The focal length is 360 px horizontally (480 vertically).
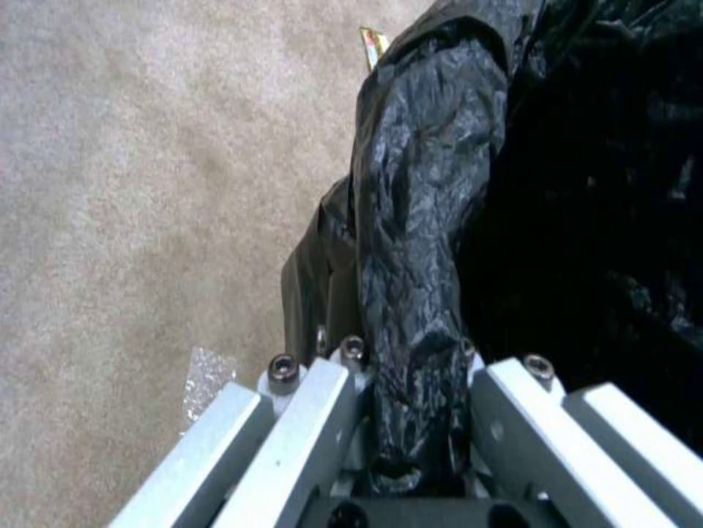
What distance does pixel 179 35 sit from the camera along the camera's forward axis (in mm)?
490

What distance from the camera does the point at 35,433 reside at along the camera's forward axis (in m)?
0.29

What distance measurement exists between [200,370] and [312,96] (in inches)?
14.59

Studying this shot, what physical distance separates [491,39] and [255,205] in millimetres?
378

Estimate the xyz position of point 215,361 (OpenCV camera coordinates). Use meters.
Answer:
(-0.142, 0.078, 0.375)

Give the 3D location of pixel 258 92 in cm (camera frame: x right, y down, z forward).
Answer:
(-13.7, -18.8, 52.9)

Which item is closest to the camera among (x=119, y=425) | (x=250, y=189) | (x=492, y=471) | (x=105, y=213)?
(x=492, y=471)

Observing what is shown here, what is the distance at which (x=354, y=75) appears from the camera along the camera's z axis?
66.0 centimetres

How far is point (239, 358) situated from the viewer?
1.273 ft

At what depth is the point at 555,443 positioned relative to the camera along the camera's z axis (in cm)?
6.6

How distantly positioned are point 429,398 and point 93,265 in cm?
37.5

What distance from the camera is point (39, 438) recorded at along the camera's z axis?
0.29 m

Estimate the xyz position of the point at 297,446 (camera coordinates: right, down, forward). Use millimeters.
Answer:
(-10, 27, 69)

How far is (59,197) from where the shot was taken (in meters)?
0.35

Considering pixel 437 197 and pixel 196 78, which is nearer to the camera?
pixel 437 197

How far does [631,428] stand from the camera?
0.07 m

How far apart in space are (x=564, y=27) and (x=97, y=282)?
1.306 ft

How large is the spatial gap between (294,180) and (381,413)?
17.44 inches

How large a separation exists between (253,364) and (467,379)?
1.106 ft

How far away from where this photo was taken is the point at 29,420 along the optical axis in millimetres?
289

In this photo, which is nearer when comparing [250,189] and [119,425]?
[119,425]

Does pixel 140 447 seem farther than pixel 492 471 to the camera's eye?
Yes

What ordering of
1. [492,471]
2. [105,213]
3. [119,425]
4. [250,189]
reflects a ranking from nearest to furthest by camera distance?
[492,471] → [119,425] → [105,213] → [250,189]
